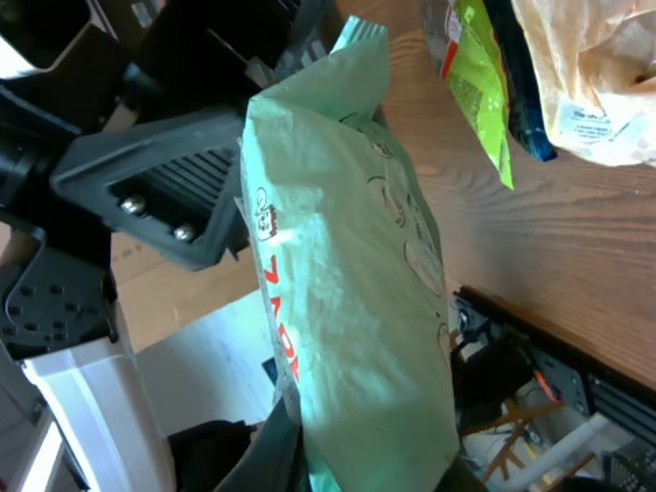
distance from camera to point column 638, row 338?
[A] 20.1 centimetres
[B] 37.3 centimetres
B
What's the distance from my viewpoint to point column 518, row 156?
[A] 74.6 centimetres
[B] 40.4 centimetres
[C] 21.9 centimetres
B
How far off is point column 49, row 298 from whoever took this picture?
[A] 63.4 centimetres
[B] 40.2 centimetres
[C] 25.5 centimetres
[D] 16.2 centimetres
C
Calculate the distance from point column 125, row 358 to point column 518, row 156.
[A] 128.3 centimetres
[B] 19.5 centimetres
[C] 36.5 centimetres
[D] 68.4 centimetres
C
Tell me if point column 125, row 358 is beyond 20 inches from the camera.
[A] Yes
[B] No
B
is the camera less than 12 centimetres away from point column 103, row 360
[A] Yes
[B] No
B
